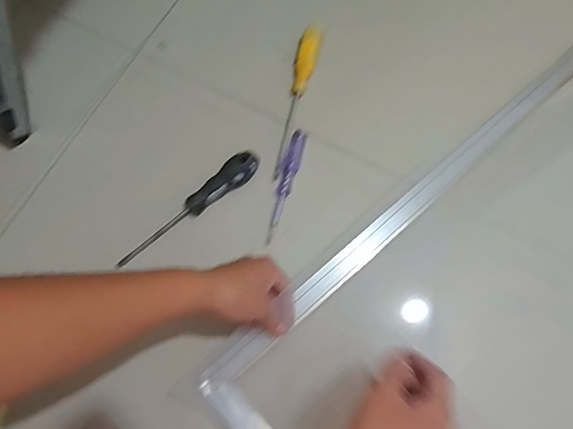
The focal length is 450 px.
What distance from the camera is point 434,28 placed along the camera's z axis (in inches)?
29.66

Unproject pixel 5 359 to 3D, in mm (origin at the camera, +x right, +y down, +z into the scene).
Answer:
(-165, 85, 267)

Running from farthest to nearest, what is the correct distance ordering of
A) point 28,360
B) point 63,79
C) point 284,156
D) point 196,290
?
point 63,79
point 284,156
point 196,290
point 28,360

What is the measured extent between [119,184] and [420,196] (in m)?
0.40

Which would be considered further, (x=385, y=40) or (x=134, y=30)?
(x=385, y=40)

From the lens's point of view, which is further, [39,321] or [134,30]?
[134,30]

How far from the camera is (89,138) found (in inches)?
24.21

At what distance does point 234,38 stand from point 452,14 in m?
0.37

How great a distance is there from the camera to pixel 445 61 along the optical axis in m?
0.76

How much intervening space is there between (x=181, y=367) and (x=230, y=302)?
156 millimetres

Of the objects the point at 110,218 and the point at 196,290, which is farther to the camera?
the point at 110,218

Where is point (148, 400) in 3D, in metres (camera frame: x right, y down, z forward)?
(-0.151, 0.204, 0.496)

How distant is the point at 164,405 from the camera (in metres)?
0.49

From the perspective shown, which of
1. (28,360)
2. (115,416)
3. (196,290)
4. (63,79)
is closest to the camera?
(28,360)

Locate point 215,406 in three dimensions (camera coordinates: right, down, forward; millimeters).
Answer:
(-77, 208, 486)

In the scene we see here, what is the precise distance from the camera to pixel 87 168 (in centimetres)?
61.1

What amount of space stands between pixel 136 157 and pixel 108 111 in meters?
0.07

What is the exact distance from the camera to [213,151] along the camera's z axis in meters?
0.66

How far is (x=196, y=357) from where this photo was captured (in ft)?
1.66

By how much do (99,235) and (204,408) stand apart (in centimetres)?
27.8

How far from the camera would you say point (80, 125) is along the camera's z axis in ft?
2.02

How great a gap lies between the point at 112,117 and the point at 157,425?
40.1cm

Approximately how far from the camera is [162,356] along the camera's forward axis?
0.51 metres
